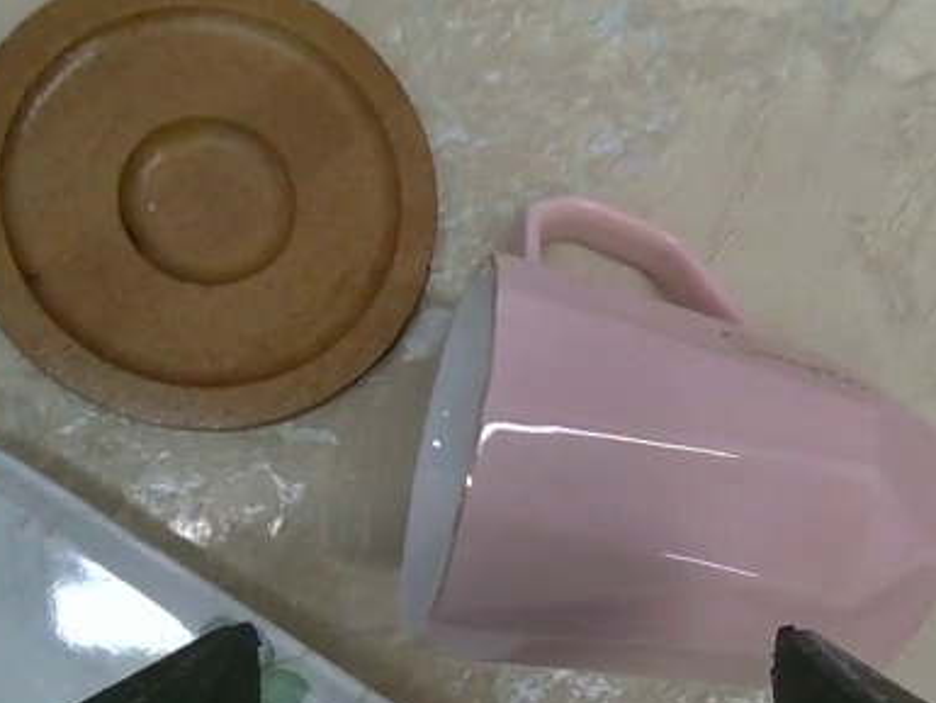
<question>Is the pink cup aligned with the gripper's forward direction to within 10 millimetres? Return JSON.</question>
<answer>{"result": false}</answer>
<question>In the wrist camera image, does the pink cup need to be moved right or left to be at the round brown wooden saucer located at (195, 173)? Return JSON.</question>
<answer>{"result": "left"}</answer>
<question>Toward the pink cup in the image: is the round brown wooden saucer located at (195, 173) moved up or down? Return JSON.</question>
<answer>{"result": "down"}</answer>
